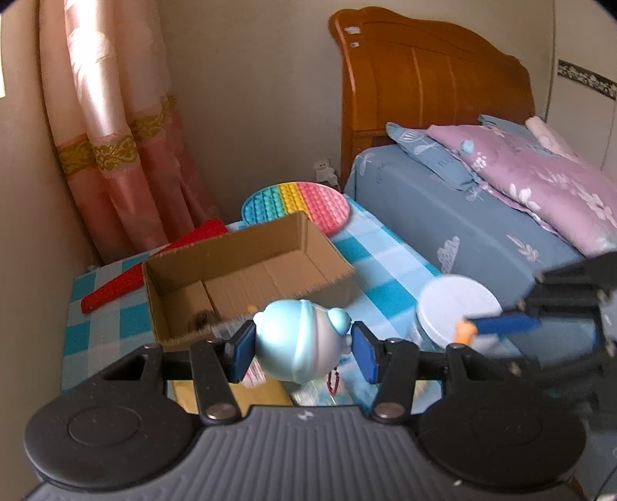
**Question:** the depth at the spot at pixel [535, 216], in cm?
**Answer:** 65.8 centimetres

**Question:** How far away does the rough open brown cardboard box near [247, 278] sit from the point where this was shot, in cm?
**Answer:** 38.6 centimetres

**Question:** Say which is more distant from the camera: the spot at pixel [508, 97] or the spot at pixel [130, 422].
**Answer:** The spot at pixel [508, 97]

